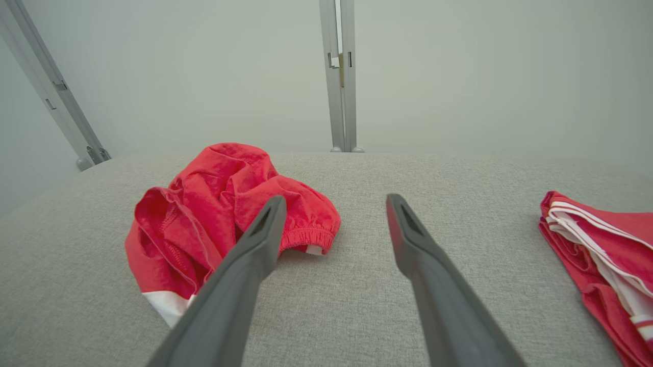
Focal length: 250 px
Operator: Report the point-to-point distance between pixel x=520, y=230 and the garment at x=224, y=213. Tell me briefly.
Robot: ~11.8 inches
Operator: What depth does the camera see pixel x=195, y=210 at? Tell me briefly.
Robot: I'd estimate 8.5 inches.
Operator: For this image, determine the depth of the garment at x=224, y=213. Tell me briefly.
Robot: The camera is 8.6 inches from the garment at x=224, y=213.
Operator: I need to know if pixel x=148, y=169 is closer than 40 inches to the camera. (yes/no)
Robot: Yes.
